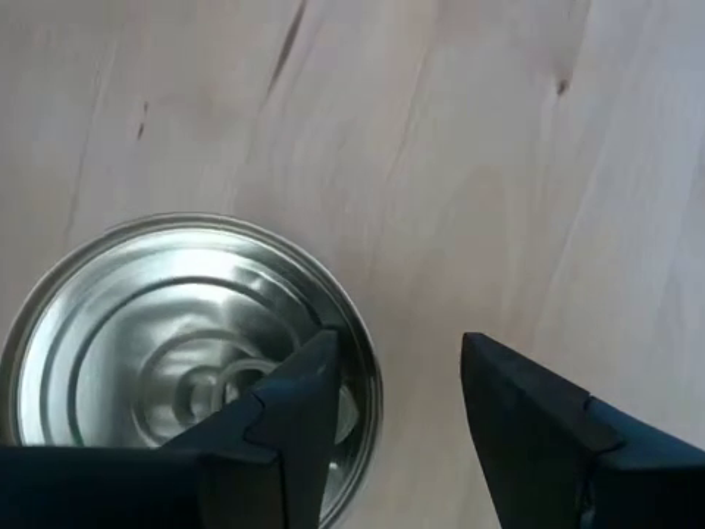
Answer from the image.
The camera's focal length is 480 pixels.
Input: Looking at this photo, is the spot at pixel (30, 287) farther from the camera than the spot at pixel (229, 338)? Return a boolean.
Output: true
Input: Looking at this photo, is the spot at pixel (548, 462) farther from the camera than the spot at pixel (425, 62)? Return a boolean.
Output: false
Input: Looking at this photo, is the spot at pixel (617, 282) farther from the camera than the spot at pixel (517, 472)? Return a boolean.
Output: true
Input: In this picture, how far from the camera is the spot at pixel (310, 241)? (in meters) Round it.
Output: 0.14 m
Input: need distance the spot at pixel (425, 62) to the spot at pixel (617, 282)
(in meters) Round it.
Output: 0.09 m
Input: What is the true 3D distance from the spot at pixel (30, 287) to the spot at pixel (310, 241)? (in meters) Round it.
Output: 0.08 m
